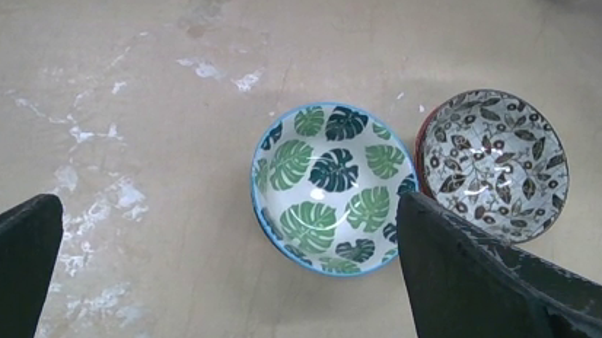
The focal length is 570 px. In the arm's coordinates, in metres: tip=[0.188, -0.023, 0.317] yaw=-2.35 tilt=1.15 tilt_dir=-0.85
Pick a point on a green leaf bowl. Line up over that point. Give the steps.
Green leaf bowl: pixel (331, 169)
Spot straight below the gripper: (183, 262)
Error right in the picture ≈ 0.111 m
Error up in the picture ≈ 0.070 m
Picture right, in the arm's axes = (cos(yaw), sin(yaw)) = (cos(-2.35), sin(-2.35)) = (-0.703, -0.711)
Picture up, in the arm's axes = (-sin(yaw), cos(yaw)) = (0.711, -0.703)
Move = error right × picture right + error up × picture up = 0.111 × (-0.703, -0.711) + 0.070 × (0.711, -0.703) = (-0.028, -0.128) m
Target = tip + move = (0.188, -0.023) + (-0.028, -0.128) = (0.160, -0.151) m
Distance to move = √((-0.028)² + (-0.128)²) = 0.131 m
Lined up already (within 0.02 m)? 0.131 ≥ 0.02, so no
